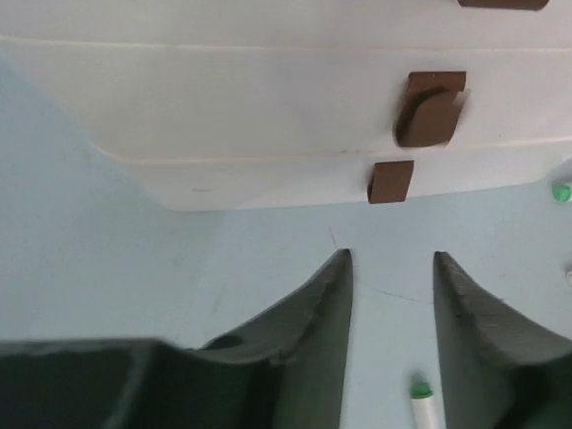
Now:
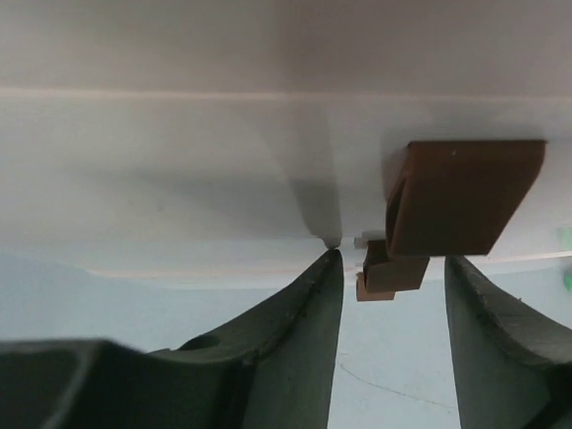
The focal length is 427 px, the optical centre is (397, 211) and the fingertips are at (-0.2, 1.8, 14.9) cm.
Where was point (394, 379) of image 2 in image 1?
[406, 286]
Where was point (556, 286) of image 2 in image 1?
[546, 197]
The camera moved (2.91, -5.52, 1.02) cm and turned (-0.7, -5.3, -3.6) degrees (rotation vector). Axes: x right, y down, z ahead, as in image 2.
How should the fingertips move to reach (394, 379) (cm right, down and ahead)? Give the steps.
Same point in image 1: (406, 286)
Lens distortion: small
With the camera's turn undone = (406, 286) rotated by (0.7, 5.3, 3.6) degrees = (441, 283)
Parallax in y = 283 − 379 = -96 px
Pixels from centre = 283 − 211 = 72 px
Depth = (focal length × move down − pixels from centre × move ahead) ÷ parallax = (427 × (-5.52) − 72 × 1.02) ÷ (-96) = (-2357.04 − 73.44) ÷ (-96) = -2430.48 ÷ (-96) = 25.3 cm
Right of the camera = (x − centre x) × depth ÷ focal length = (394 − 397) × 25.3 ÷ 427 = -0.2 cm
Down from the camera = (y − centre y) × depth ÷ focal length = (379 − 211) × 25.3 ÷ 427 = 10.0 cm
From the fingertips = (right, down, depth) − fingertips = (-0.2, 10.0, 25.3) − (-0.2, 1.8, 14.9) = (0.0, 8.2, 10.4) cm
If I closed now, would that point be between the fingertips? no
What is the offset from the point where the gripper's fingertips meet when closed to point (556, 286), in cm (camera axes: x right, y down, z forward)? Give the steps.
Same point in image 1: (546, 197)
Lens distortion: small
With the camera's turn undone = (546, 197) rotated by (0.7, 5.3, 3.6) degrees = (593, 202)
Parallax in y = 202 − 286 = -84 px
Pixels from centre = 202 − 211 = -9 px
Depth = (focal length × move down − pixels from centre × move ahead) ÷ parallax = (427 × (-5.52) − (-9) × 1.02) ÷ (-84) = (-2357.04 − (-9.18)) ÷ (-84) = -2347.86 ÷ (-84) = 28.0 cm
Right of the camera = (x − centre x) × depth ÷ focal length = (556 − 397) × 28.0 ÷ 427 = 10.4 cm
Down from the camera = (y − centre y) × depth ÷ focal length = (286 − 211) × 28.0 ÷ 427 = 4.9 cm
From the fingertips = (right, down, depth) − fingertips = (10.4, 4.9, 28.0) − (-0.2, 1.8, 14.9) = (10.6, 3.1, 13.1) cm
If I closed now, would that point be between the fingertips? no
